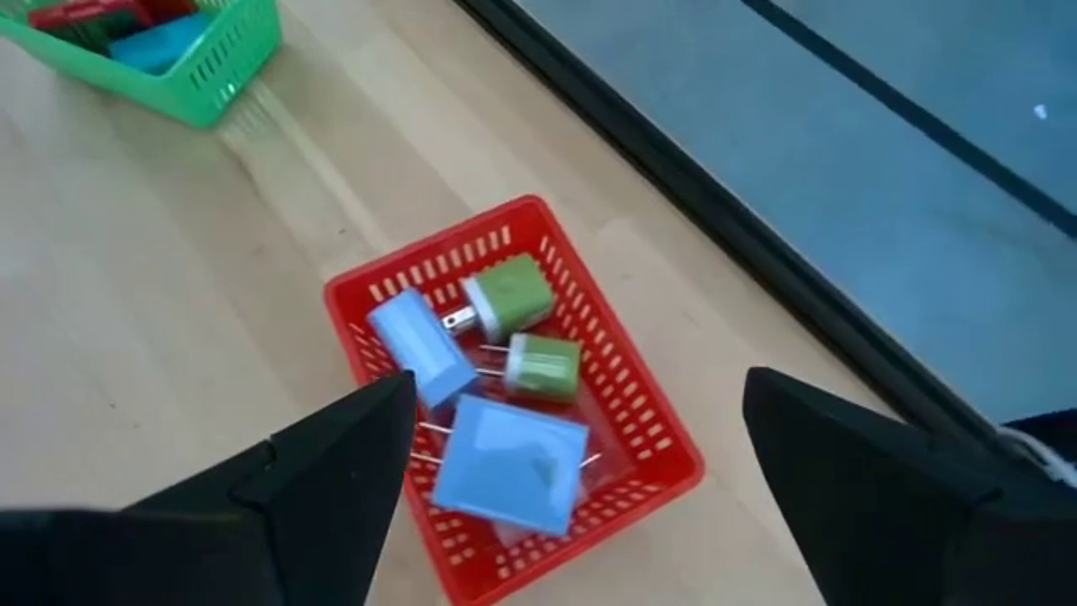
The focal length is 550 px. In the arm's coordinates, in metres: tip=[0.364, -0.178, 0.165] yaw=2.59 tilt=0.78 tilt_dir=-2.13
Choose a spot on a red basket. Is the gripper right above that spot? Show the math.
Red basket: pixel (648, 468)
Where the gripper would land: (561, 471)
Gap right in the picture ≈ 0.044 m
Gap up in the picture ≈ 0.006 m
Picture right, in the arm's axes = (cos(yaw), sin(yaw)) = (cos(2.59), sin(2.59)) = (-0.852, 0.524)
Picture up, in the arm's axes = (-sin(yaw), cos(yaw)) = (-0.524, -0.852)
Move = gap right * picture right + gap up * picture up = 0.044 * (-0.852, 0.524) + 0.006 * (-0.524, -0.852) = (-0.041, 0.018) m
New position = tip + move = (0.364, -0.178) + (-0.041, 0.018) = (0.323, -0.160) m
Distance to move = sqrt((-0.041)^2 + 0.018^2) = 0.045 m
Lined up (within 0.02 m)? 0.045 >= 0.02, so no
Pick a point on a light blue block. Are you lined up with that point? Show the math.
Light blue block: pixel (514, 448)
Where the gripper would land: (561, 471)
Gap right in the picture ≈ -0.019 m
Gap up in the picture ≈ 0.008 m
Picture right, in the arm's axes = (cos(yaw), sin(yaw)) = (cos(2.59), sin(2.59)) = (-0.852, 0.524)
Picture up, in the arm's axes = (-sin(yaw), cos(yaw)) = (-0.524, -0.852)
Move = gap right * picture right + gap up * picture up = -0.019 * (-0.852, 0.524) + 0.008 * (-0.524, -0.852) = (0.012, -0.017) m
New position = tip + move = (0.364, -0.178) + (0.012, -0.017) = (0.376, -0.195) m
Distance to move = sqrt(0.012^2 + (-0.017)^2) = 0.021 m
Lined up (within 0.02 m)? 0.021 >= 0.02, so no
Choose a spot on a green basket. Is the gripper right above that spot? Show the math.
Green basket: pixel (192, 93)
Where the gripper would land: (561, 471)
Gap right in the picture ≈ -0.215 m
Gap up in the picture ≈ 0.215 m
Picture right, in the arm's axes = (cos(yaw), sin(yaw)) = (cos(2.59), sin(2.59)) = (-0.852, 0.524)
Picture up, in the arm's axes = (-sin(yaw), cos(yaw)) = (-0.524, -0.852)
Move = gap right * picture right + gap up * picture up = -0.215 * (-0.852, 0.524) + 0.215 * (-0.524, -0.852) = (0.071, -0.296) m
New position = tip + move = (0.364, -0.178) + (0.071, -0.296) = (0.435, -0.474) m
Distance to move = sqrt(0.071^2 + (-0.296)^2) = 0.304 m
Lined up (within 0.02 m)? 0.304 >= 0.02, so no
